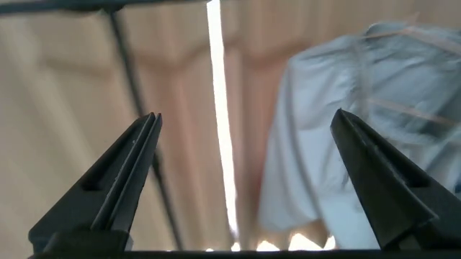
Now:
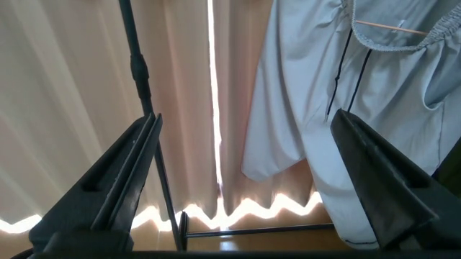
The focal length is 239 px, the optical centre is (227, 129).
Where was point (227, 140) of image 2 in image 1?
[241, 195]
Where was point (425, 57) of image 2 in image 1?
[450, 147]
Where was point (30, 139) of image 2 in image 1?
[47, 201]
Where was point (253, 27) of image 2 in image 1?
[263, 90]
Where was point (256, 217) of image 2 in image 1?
out of view
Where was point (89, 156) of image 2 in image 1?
hidden
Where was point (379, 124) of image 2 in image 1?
hidden
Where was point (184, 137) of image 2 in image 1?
[197, 189]
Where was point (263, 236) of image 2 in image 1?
out of view
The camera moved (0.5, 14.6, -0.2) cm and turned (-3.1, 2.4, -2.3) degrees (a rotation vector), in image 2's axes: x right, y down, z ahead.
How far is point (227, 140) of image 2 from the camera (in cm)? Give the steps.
In image 1: (241, 195)
Lens distortion: small
Without the rotation = (241, 195) rotated by (3.1, -2.4, 2.3) degrees = (228, 181)
Parallax in y = 181 − 140 = 41 px
Pixels from centre = 181 − 129 = 52 px
Depth = (focal length × move down − pixels from centre × move ahead) / parallax = (239 × 14.6 − 52 × (-0.2)) / 41 = (3489.4 − (-10.4)) / 41 = 3499.8 / 41 = 85.4 cm
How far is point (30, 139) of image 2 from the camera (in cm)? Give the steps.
In image 1: (47, 201)
Lens distortion: small
Without the rotation = (47, 201) rotated by (3.1, -2.4, 2.3) degrees = (31, 182)
Parallax in y = 182 − 139 = 43 px
Pixels from centre = 182 − 129 = 53 px
Depth = (focal length × move down − pixels from centre × move ahead) / parallax = (239 × 14.6 − 53 × (-0.2)) / 43 = (3489.4 − (-10.6)) / 43 = 3500 / 43 = 81.4 cm
